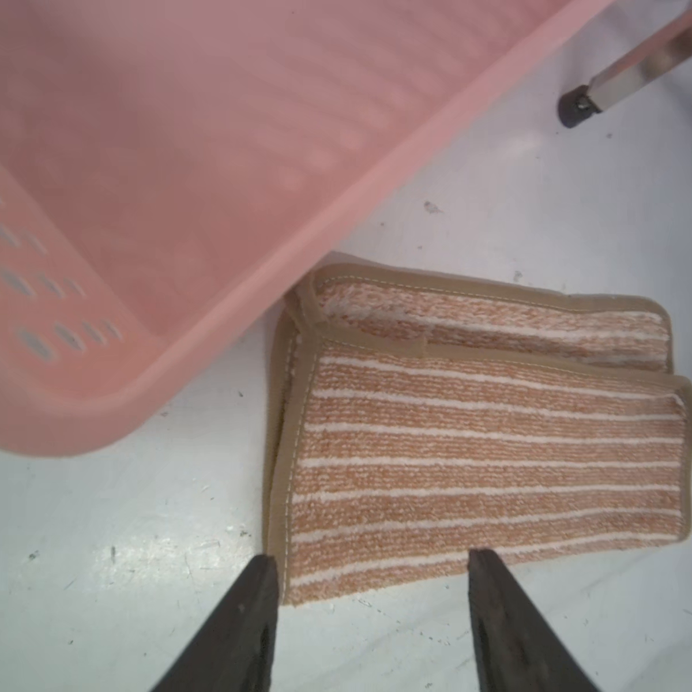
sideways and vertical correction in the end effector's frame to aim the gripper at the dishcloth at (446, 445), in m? It's 0.050 meters right and 0.041 meters down.
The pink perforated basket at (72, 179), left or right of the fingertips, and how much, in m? Probably 0.090 meters left.
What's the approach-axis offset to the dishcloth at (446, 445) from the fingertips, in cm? 8.8 centimeters from the fingertips.
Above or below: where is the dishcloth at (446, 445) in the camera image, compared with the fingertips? In the camera image, the dishcloth at (446, 445) is above the fingertips.
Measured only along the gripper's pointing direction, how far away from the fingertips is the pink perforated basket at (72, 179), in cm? Looks like 7.5 centimeters.
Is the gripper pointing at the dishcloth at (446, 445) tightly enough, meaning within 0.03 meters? Nope.
